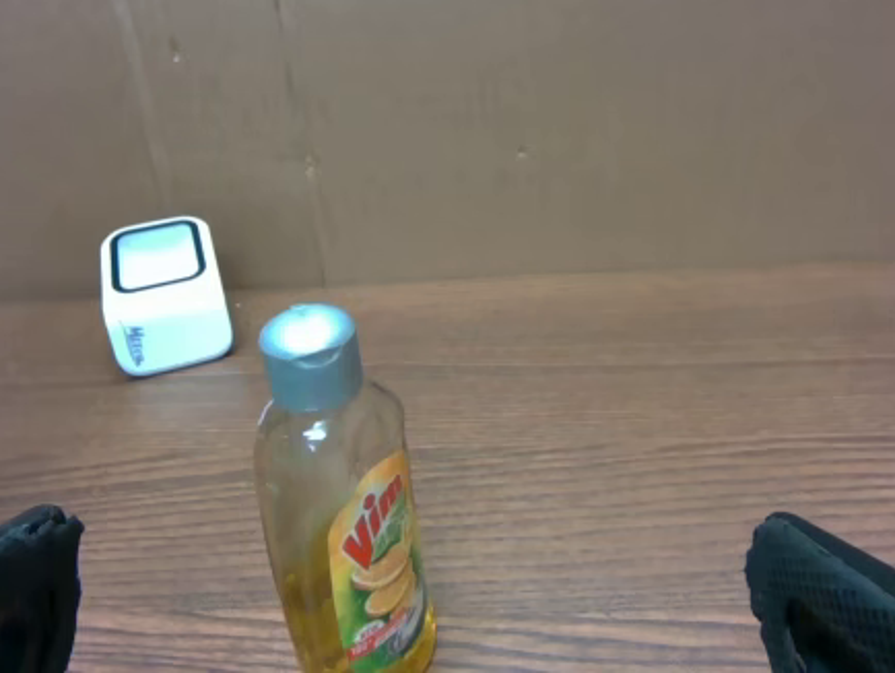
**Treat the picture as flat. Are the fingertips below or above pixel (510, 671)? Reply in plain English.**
The fingertips appear above pixel (510, 671) in the picture.

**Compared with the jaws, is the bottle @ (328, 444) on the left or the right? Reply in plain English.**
From the hand's current position, the bottle @ (328, 444) is to the left.

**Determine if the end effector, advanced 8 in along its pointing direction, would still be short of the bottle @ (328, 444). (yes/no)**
No.

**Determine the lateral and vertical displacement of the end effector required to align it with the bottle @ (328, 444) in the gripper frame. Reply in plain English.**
To center the bottle @ (328, 444) on the tool axis, the gripper moves 1.3 in left and 2.4 in down.

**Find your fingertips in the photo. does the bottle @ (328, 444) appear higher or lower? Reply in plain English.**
In the photo, the bottle @ (328, 444) appears higher than the fingertips.

